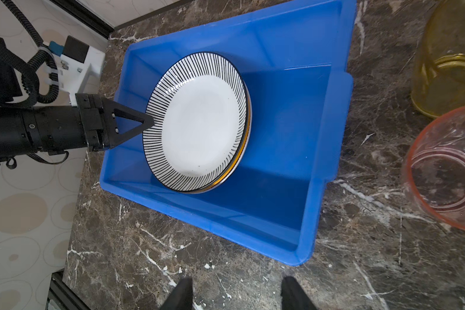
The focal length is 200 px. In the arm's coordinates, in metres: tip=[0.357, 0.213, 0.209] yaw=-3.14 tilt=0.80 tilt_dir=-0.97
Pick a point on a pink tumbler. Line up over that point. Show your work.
Pink tumbler: pixel (460, 171)
Where the gripper would land: (290, 252)
Offset right in the image ≈ 0.149 m
Offset up in the image ≈ 0.071 m
Image right, in the arm's axes = (cos(yaw), sin(yaw)) = (cos(-3.14), sin(-3.14)) = (-1.000, -0.002)
Image up, in the arm's axes = (-sin(yaw), cos(yaw)) = (0.002, -1.000)
Move = offset right × image right + offset up × image up = 0.149 × (-1.000, -0.002) + 0.071 × (0.002, -1.000) = (-0.149, -0.071) m
New position = tip + move = (0.357, 0.213) + (-0.149, -0.071) = (0.208, 0.142) m
Distance to move = √((-0.149)² + (-0.071)²) = 0.165 m
Lined up already (within 0.02 m)? 0.165 ≥ 0.02, so no
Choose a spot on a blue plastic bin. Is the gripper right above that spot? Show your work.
Blue plastic bin: pixel (326, 147)
Where the gripper would land: (290, 252)
Offset right in the image ≈ 0.036 m
Offset up in the image ≈ 0.086 m
Image right, in the arm's axes = (cos(yaw), sin(yaw)) = (cos(-3.14), sin(-3.14)) = (-1.000, -0.002)
Image up, in the arm's axes = (-sin(yaw), cos(yaw)) = (0.002, -1.000)
Move = offset right × image right + offset up × image up = 0.036 × (-1.000, -0.002) + 0.086 × (0.002, -1.000) = (-0.036, -0.086) m
New position = tip + move = (0.357, 0.213) + (-0.036, -0.086) = (0.321, 0.127) m
Distance to move = √((-0.036)² + (-0.086)²) = 0.093 m
Lined up (within 0.02 m)? 0.093 ≥ 0.02, so no
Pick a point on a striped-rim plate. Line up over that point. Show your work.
Striped-rim plate: pixel (199, 122)
Where the gripper would land: (290, 252)
Offset right in the image ≈ -0.170 m
Offset up in the image ≈ 0.178 m
Image right, in the arm's axes = (cos(yaw), sin(yaw)) = (cos(-3.14), sin(-3.14)) = (-1.000, -0.002)
Image up, in the arm's axes = (-sin(yaw), cos(yaw)) = (0.002, -1.000)
Move = offset right × image right + offset up × image up = -0.170 × (-1.000, -0.002) + 0.178 × (0.002, -1.000) = (0.170, -0.178) m
New position = tip + move = (0.357, 0.213) + (0.170, -0.178) = (0.527, 0.035) m
Distance to move = √(0.170² + (-0.178)²) = 0.246 m
Lined up already (within 0.02 m)? 0.246 ≥ 0.02, so no
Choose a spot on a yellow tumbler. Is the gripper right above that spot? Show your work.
Yellow tumbler: pixel (460, 61)
Where the gripper would land: (290, 252)
Offset right in the image ≈ 0.162 m
Offset up in the image ≈ 0.180 m
Image right, in the arm's axes = (cos(yaw), sin(yaw)) = (cos(-3.14), sin(-3.14)) = (-1.000, -0.002)
Image up, in the arm's axes = (-sin(yaw), cos(yaw)) = (0.002, -1.000)
Move = offset right × image right + offset up × image up = 0.162 × (-1.000, -0.002) + 0.180 × (0.002, -1.000) = (-0.162, -0.180) m
New position = tip + move = (0.357, 0.213) + (-0.162, -0.180) = (0.195, 0.033) m
Distance to move = √((-0.162)² + (-0.180)²) = 0.242 m
Lined up (within 0.02 m)? 0.242 ≥ 0.02, so no
